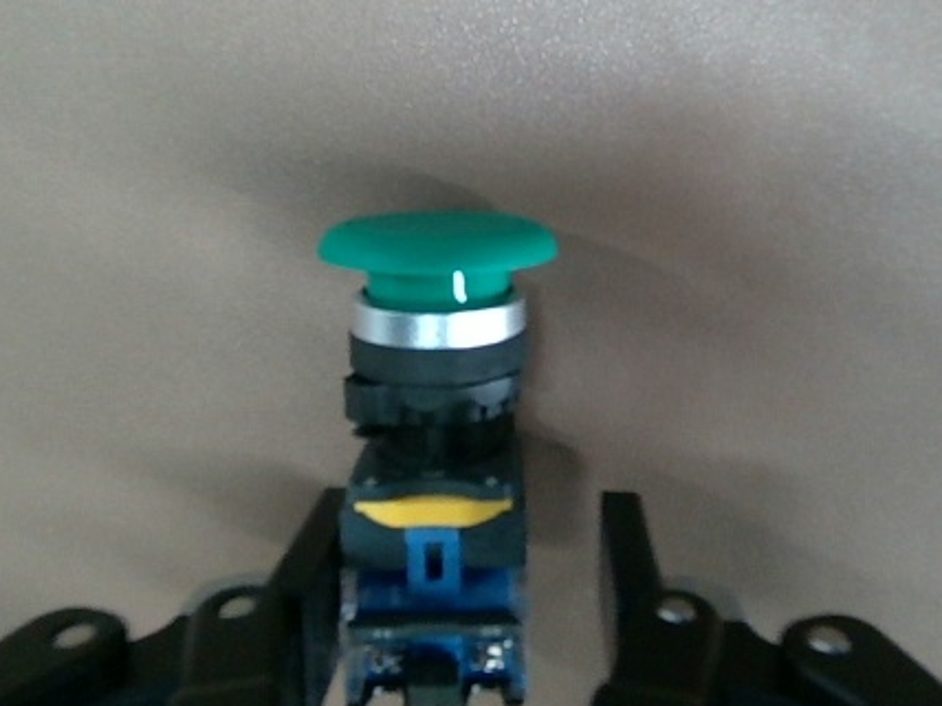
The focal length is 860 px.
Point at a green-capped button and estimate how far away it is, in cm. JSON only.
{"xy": [430, 260], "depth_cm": 12.8}
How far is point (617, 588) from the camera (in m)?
0.125
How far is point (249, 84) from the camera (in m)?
0.161
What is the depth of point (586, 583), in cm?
16.9
